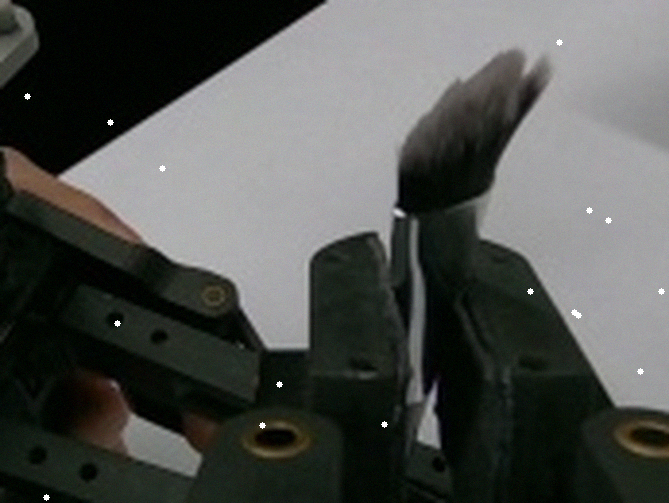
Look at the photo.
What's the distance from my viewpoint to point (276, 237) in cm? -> 38.1 cm
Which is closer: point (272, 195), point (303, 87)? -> Point (272, 195)
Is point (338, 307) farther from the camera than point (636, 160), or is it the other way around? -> Point (636, 160)
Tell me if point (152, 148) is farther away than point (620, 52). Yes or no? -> Yes
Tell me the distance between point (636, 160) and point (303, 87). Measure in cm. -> 21.9 cm
